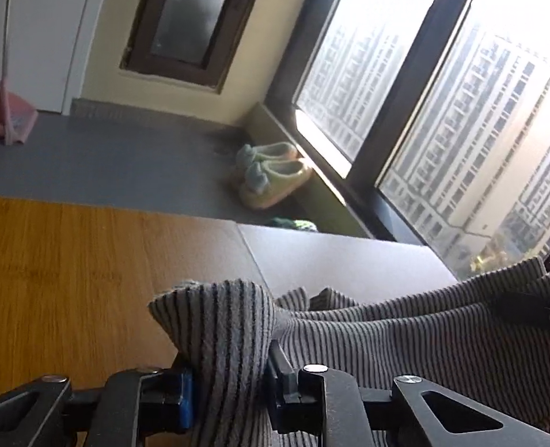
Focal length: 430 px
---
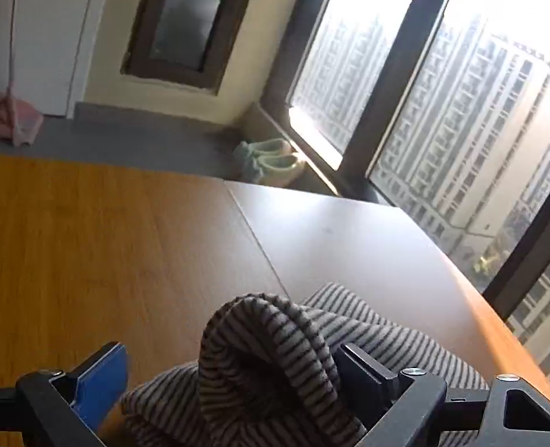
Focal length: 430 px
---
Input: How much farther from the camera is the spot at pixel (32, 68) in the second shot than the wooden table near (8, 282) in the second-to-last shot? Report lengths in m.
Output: 1.25 m
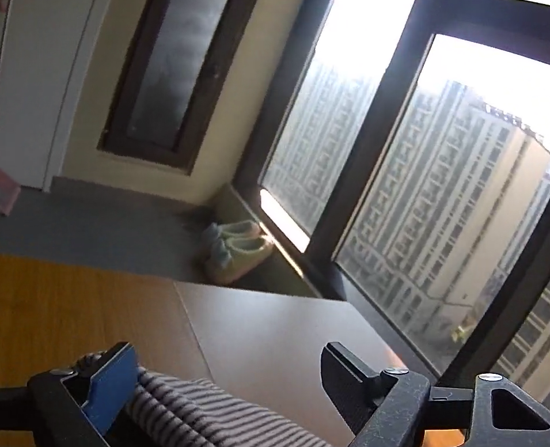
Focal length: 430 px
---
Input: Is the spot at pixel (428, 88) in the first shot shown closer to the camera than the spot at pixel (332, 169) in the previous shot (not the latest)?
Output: yes
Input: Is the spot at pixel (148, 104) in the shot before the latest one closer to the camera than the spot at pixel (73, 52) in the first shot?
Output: no
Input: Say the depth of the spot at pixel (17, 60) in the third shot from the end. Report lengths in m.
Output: 1.37 m
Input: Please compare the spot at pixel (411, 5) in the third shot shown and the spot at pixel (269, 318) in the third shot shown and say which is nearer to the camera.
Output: the spot at pixel (269, 318) in the third shot shown
